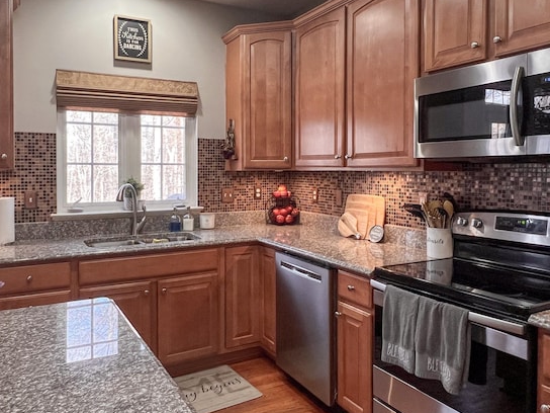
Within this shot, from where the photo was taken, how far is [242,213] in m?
3.87

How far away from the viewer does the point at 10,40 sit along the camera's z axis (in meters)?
2.76

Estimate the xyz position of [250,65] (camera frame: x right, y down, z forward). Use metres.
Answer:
(-0.18, -1.03, 3.46)

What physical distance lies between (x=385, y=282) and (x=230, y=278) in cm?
138

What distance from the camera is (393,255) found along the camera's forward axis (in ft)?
8.17

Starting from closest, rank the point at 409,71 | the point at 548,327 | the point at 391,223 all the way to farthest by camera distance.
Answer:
the point at 548,327 → the point at 409,71 → the point at 391,223

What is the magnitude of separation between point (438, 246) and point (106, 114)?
2429 mm

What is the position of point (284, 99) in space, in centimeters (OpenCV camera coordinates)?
(7, -78, 346)

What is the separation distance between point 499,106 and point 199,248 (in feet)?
6.43

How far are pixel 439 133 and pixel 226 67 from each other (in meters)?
2.06

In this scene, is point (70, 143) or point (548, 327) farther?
point (70, 143)

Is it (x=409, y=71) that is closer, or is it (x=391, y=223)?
(x=409, y=71)

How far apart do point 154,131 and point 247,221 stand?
39.8 inches

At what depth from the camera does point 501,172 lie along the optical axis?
2273 millimetres

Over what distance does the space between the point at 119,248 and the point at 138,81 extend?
1.27 meters

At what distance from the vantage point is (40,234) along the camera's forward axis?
3.15 meters

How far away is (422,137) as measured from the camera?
225 cm

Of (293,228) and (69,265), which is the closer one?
(69,265)

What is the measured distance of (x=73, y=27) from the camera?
322 cm

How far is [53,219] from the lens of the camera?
318 cm

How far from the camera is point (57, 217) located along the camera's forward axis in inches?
126

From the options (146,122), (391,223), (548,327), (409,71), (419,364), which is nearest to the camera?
(548,327)

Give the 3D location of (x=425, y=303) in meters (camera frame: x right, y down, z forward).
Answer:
(0.59, 0.38, 1.82)
